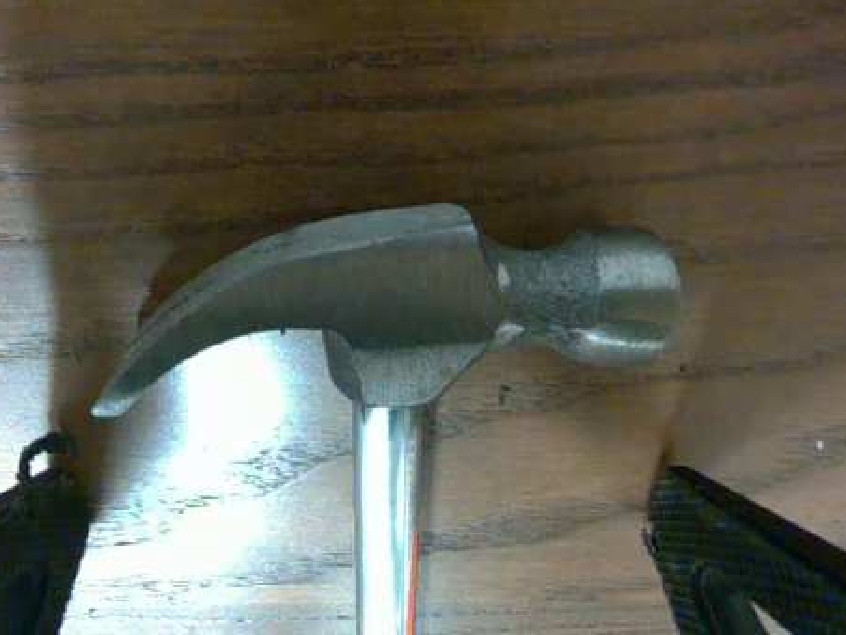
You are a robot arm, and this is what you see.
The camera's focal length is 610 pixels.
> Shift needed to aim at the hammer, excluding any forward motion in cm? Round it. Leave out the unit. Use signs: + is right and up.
+1, +4
